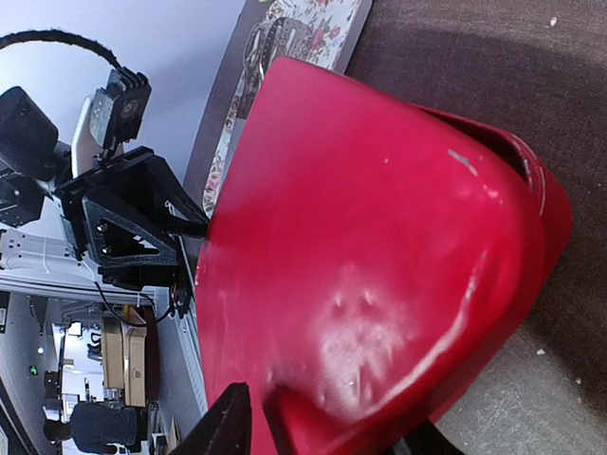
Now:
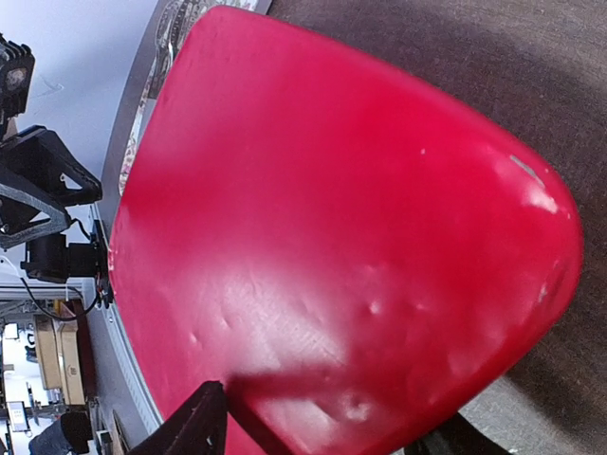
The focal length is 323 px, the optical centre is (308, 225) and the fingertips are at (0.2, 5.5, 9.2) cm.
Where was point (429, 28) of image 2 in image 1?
[528, 62]
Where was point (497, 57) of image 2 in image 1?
[594, 94]
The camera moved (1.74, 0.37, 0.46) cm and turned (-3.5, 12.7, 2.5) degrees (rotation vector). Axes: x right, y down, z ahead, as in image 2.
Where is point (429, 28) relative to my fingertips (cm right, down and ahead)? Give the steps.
Same point in image 1: (528, 62)
Lens distortion: too large to triangulate
Depth ~ 12.6 cm
Right of the camera ~ 5.7 cm
Down from the camera ~ -9.3 cm
From the fingertips = (right, down, depth) - fingertips = (5.7, -9.3, 12.6) - (0.2, 5.5, 9.2) = (5.5, -14.8, 3.4) cm
Between the fingers? no
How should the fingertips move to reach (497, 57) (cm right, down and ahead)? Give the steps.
Same point in image 1: (594, 94)
Lens distortion: too large to triangulate
Depth ~ 10.5 cm
Right of the camera ~ 7.8 cm
Down from the camera ~ -7.0 cm
From the fingertips = (right, down, depth) - fingertips = (7.8, -7.0, 10.5) - (0.2, 5.5, 9.2) = (7.6, -12.5, 1.3) cm
Between the fingers? no
